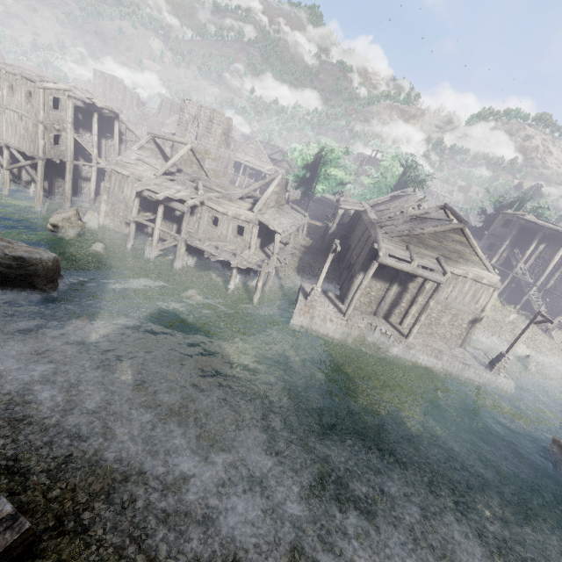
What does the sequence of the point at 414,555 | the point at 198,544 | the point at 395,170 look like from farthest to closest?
the point at 395,170 → the point at 414,555 → the point at 198,544

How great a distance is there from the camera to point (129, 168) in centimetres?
2411

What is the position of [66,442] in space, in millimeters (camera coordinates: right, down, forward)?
(-6596, 4950, 8633)

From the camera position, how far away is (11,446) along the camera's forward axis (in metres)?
7.96

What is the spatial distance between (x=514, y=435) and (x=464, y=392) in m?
3.06

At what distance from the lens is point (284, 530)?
8344mm

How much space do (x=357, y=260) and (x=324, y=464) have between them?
15.2m

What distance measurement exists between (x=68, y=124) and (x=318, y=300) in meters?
26.5

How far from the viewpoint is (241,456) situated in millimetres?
10195

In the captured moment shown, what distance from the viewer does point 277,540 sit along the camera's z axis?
7.99 m

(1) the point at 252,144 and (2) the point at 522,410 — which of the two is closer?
(2) the point at 522,410

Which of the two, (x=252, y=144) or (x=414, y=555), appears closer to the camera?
(x=414, y=555)

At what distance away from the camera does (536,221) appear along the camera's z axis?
28.7 metres

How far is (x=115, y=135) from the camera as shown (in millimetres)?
28703

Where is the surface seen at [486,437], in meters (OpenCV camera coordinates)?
(11.00, 8.38, 15.02)

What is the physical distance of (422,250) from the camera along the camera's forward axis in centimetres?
1975

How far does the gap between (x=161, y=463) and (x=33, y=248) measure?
12.2 meters

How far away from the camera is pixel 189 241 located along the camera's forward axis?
2131 cm

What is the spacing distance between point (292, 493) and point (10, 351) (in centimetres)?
1225

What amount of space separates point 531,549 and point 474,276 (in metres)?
14.7

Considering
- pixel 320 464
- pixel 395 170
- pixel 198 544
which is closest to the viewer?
pixel 198 544

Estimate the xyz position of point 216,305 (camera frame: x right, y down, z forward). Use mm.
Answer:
(-4450, 1665, 19375)

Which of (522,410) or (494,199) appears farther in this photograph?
(494,199)
